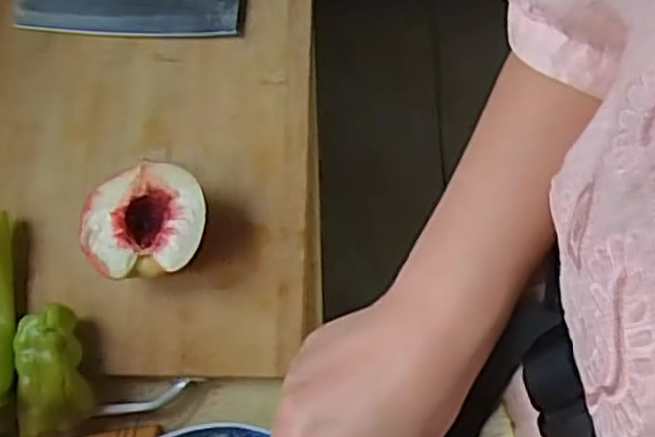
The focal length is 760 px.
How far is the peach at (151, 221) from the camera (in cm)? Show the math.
Edges: (79, 223), (206, 223)
Real span ≈ 8.3 cm
Span in the image = 206 - 79 = 127 px
Depth = focal length * real span / span in the image = 760 * 8.3 / 127 = 49.7 cm
